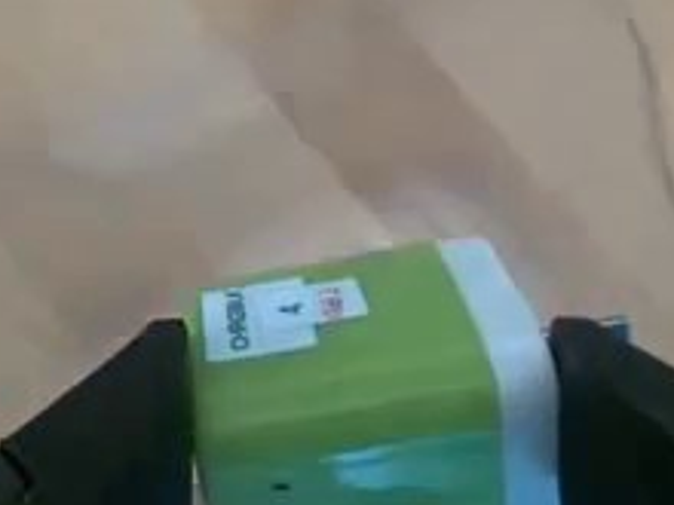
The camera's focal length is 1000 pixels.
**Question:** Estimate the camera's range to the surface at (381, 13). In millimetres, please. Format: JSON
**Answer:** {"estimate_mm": 316}

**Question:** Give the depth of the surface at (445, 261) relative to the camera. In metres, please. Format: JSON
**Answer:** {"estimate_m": 0.112}

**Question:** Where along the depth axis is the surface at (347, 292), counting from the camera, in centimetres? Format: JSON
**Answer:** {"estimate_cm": 10.9}

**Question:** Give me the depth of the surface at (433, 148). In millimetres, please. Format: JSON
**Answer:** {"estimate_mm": 307}

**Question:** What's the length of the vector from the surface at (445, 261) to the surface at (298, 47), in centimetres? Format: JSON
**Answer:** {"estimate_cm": 21.3}

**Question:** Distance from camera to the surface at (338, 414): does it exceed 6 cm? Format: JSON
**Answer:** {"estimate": true}

